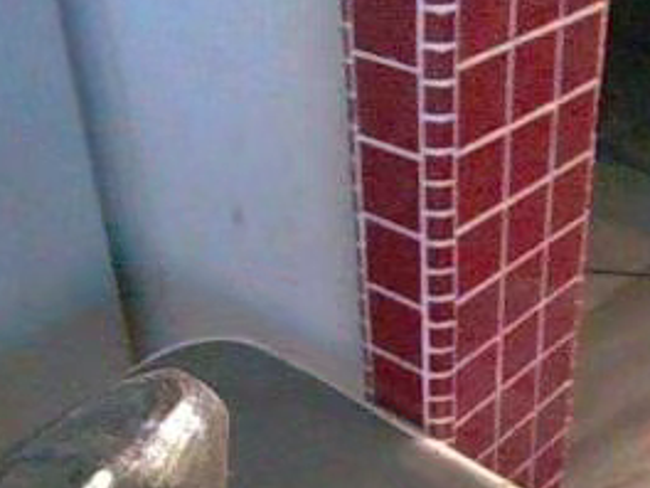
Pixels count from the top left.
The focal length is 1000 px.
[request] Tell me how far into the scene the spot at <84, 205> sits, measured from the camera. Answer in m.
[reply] 0.892 m
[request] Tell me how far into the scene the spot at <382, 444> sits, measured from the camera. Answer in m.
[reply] 0.660 m
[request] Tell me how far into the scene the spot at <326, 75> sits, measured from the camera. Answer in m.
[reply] 0.642 m
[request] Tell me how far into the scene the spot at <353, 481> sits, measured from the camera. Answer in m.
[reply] 0.633 m
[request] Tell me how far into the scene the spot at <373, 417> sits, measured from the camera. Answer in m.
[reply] 0.687 m
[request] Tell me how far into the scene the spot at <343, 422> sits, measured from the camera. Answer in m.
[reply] 0.684 m
